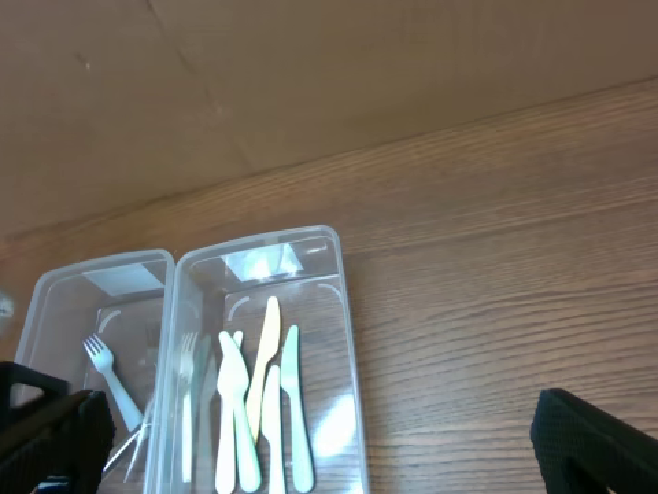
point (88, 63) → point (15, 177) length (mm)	253
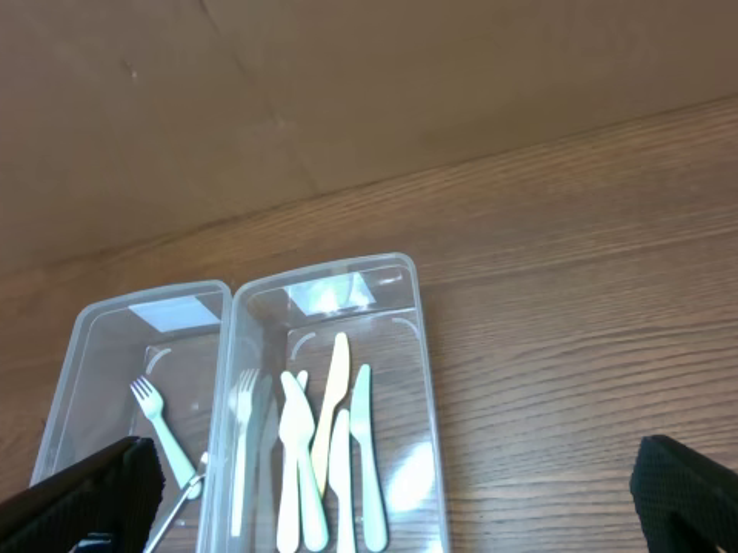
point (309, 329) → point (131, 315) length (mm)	199
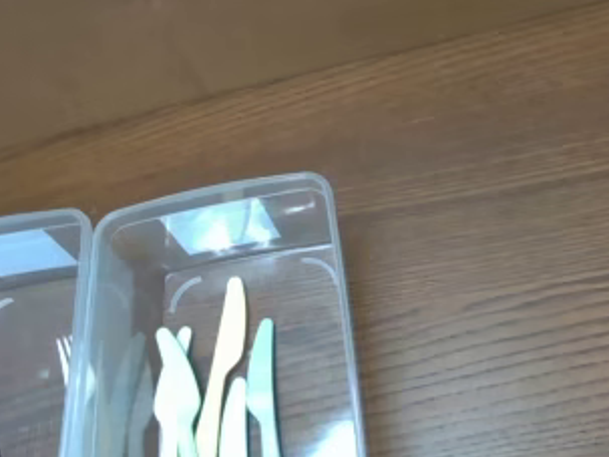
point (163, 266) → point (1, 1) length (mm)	257
